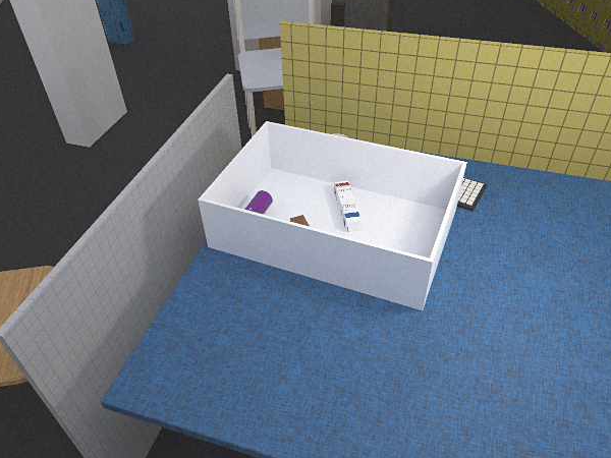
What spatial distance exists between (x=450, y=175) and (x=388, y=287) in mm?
402

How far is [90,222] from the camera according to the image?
259.1cm

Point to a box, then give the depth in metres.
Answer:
(347, 207), 1.508 metres

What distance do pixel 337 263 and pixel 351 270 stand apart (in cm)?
3.9

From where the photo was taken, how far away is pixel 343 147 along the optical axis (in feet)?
5.08

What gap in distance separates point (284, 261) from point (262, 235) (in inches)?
3.61

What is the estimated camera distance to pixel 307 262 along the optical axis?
1.33 m

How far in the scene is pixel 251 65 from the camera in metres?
2.78

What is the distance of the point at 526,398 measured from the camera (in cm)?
110.3

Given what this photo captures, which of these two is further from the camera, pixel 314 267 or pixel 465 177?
pixel 465 177

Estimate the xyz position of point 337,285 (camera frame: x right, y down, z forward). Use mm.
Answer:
(81, 144, 1343)

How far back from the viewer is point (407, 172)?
1.52 metres

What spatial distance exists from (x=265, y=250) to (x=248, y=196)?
0.962ft

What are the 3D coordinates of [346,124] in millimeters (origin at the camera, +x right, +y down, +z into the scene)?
(148, -376, 1918)

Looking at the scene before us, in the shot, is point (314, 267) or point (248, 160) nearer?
point (314, 267)

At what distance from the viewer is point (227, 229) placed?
1373 mm

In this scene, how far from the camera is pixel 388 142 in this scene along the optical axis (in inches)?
75.38

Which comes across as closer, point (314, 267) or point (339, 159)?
point (314, 267)
